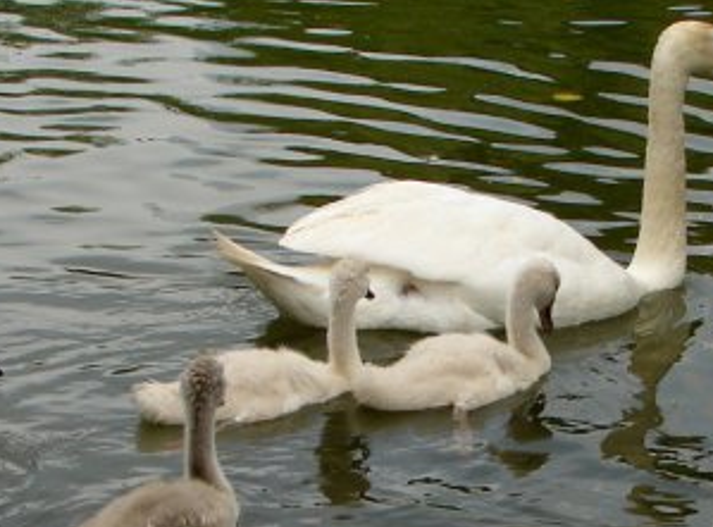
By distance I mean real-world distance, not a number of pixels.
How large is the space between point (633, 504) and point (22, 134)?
5594 mm

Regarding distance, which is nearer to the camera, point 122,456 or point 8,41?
point 122,456

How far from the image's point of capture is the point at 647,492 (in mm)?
8755

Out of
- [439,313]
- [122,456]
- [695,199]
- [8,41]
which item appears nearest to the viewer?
[122,456]

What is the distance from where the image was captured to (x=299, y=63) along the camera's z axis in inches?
583

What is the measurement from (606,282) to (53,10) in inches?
250

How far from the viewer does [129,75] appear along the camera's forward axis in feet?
47.6

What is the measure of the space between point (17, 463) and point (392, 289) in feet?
7.37

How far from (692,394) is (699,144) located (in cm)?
386

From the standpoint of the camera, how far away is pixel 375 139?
13.3 metres

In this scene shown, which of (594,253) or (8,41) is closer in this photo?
(594,253)

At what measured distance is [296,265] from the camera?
11.4 meters

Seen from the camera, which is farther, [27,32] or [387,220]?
[27,32]

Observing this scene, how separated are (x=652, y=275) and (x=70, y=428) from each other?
3.11m

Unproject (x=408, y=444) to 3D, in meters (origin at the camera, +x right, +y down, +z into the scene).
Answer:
(0.20, 0.67, 9.22)

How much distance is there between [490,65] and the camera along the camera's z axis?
581 inches

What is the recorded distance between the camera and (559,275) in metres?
10.3

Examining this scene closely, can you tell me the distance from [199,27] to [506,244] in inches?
224

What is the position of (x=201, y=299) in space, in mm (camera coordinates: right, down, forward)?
(-672, 156, 10784)

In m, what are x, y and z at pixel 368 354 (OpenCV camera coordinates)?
(0.05, 0.38, 10.36)

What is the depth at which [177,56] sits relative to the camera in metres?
15.0

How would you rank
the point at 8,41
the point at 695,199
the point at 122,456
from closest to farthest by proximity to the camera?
the point at 122,456 < the point at 695,199 < the point at 8,41

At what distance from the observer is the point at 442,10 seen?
16211 mm
